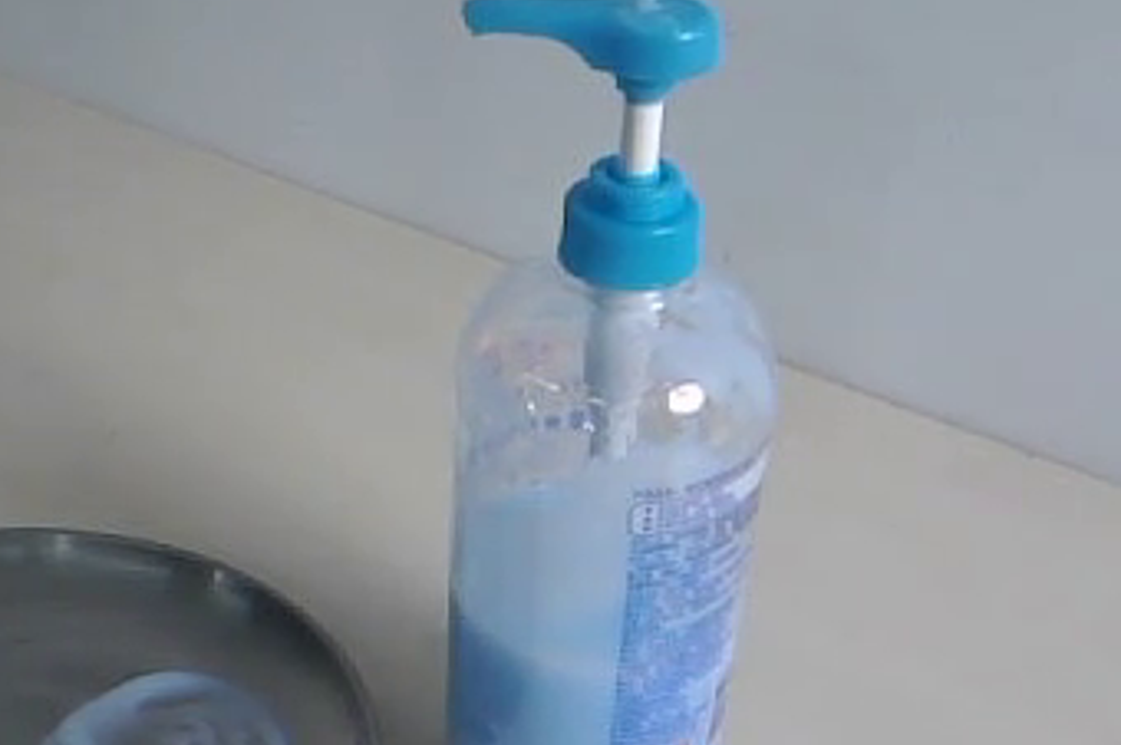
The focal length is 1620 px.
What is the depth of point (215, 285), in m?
0.766
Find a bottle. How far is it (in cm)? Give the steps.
Location: (618, 367)
Edge pixels: (458, 420), (771, 428)
Apparent size = √((771 − 458)² + (428 − 420)²) = 313 px
Real size ≈ 8.4 cm
Depth = focal length × real size / apparent size = 1620 × 8.4 / 313 = 43.5 cm
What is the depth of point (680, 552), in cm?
42.6
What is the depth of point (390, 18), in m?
0.771
